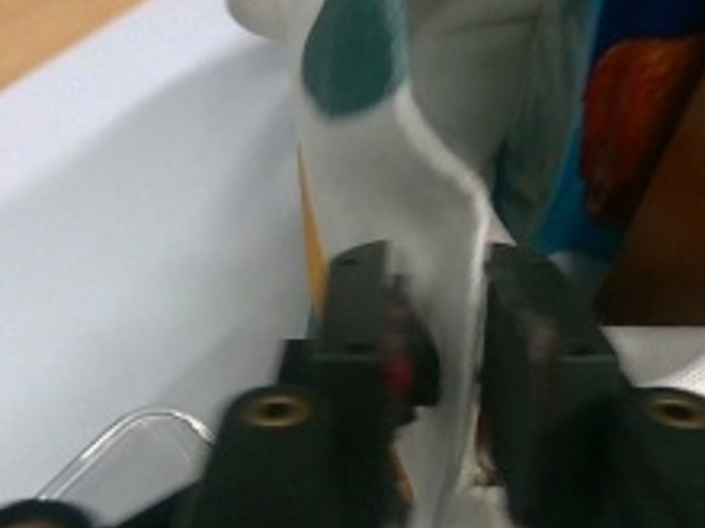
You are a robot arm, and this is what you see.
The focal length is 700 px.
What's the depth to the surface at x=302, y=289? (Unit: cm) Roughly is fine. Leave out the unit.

23

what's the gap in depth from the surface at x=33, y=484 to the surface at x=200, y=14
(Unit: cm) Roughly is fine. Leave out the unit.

9

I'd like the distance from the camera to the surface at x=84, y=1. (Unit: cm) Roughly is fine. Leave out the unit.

32

